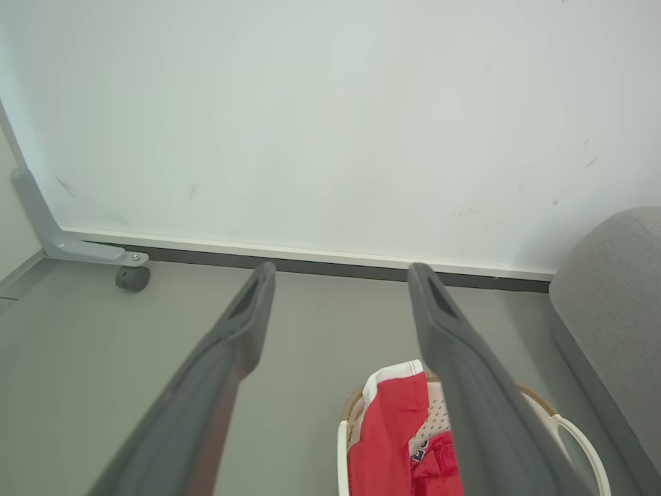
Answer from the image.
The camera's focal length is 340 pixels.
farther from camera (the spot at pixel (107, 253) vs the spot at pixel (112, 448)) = The spot at pixel (107, 253).
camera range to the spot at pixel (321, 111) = 60 centimetres.
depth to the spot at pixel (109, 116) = 61 centimetres.
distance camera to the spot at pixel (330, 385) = 59 centimetres.
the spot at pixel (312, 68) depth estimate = 56 centimetres.
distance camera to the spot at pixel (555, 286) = 65 centimetres.
